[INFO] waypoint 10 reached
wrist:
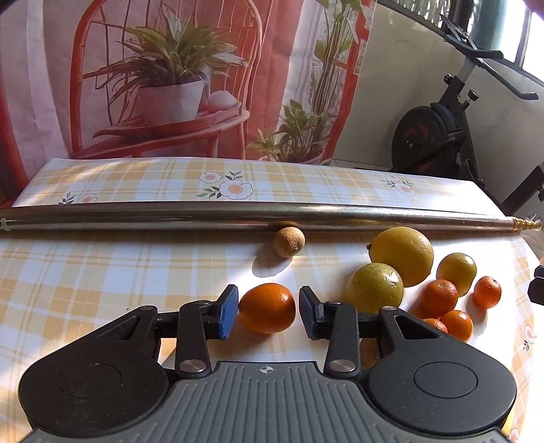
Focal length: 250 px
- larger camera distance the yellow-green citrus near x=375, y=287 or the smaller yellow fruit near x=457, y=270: the smaller yellow fruit
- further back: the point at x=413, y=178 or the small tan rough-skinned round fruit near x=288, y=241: the point at x=413, y=178
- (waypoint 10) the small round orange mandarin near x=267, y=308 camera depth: 15.3 centimeters
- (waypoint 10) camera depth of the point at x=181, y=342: 7.1 centimeters
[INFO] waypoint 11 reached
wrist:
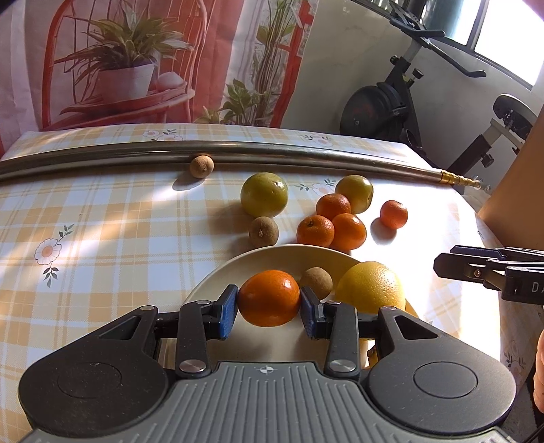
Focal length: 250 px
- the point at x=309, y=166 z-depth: 35.0 centimeters
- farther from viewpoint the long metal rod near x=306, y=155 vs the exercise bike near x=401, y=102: the exercise bike
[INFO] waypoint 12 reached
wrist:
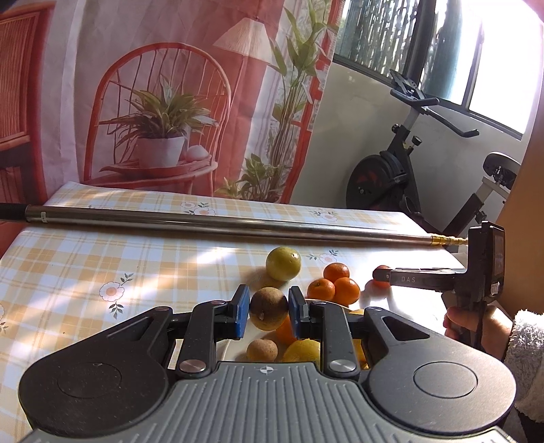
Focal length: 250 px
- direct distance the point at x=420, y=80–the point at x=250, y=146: 150.9 centimeters
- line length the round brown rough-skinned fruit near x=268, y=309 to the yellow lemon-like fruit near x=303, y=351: 8.7 centimeters
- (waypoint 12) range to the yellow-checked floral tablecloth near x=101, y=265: 27.4 centimeters
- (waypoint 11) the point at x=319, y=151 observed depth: 34.0 centimeters
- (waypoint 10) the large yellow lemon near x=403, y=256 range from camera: 19.1 centimeters
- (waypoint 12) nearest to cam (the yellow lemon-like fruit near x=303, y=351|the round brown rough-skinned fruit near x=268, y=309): the round brown rough-skinned fruit
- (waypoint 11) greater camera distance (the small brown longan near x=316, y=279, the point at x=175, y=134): the point at x=175, y=134
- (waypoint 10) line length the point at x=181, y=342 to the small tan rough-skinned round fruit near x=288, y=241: 15.1 centimeters
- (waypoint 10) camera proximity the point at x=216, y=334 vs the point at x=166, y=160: the point at x=216, y=334
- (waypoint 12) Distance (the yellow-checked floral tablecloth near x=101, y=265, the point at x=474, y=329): 45.0 centimeters
